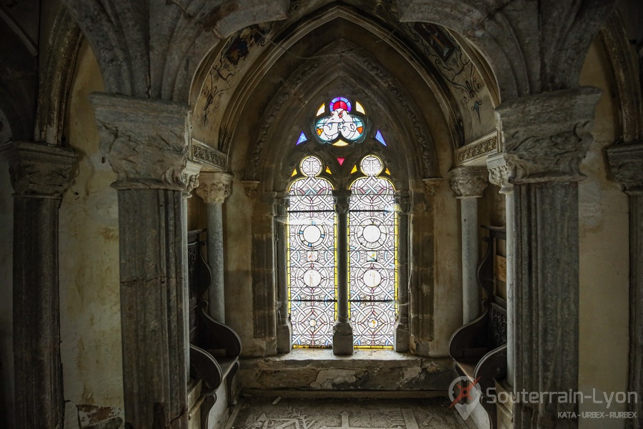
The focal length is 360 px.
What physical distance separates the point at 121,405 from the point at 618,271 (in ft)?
12.6

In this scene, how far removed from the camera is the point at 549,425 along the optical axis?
6.43ft

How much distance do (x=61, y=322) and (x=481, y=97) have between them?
415 centimetres

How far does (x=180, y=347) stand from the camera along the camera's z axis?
2.11m

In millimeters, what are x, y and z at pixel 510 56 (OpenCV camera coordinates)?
(1017, -848, 1942)

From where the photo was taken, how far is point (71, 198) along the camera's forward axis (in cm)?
276

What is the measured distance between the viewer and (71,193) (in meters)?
2.76

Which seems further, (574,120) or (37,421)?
(37,421)

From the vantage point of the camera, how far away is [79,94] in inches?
109

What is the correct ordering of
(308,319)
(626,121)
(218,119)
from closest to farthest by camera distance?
(626,121) → (218,119) → (308,319)

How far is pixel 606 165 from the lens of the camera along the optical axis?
2684 millimetres

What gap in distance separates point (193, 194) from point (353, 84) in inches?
97.0

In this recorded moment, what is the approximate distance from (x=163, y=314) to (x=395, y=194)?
3.38 meters

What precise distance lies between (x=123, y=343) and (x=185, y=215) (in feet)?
4.84

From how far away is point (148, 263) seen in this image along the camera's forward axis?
79.8 inches

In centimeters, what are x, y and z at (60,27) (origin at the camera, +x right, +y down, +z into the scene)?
(-186, -133, 257)

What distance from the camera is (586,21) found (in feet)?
6.09

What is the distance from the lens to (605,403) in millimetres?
2654

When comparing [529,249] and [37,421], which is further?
[37,421]

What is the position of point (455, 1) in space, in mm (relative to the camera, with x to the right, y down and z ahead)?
(724, -1153, 1952)

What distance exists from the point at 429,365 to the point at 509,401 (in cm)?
149

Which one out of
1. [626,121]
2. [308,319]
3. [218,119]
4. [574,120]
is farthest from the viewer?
[308,319]

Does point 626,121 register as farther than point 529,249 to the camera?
Yes
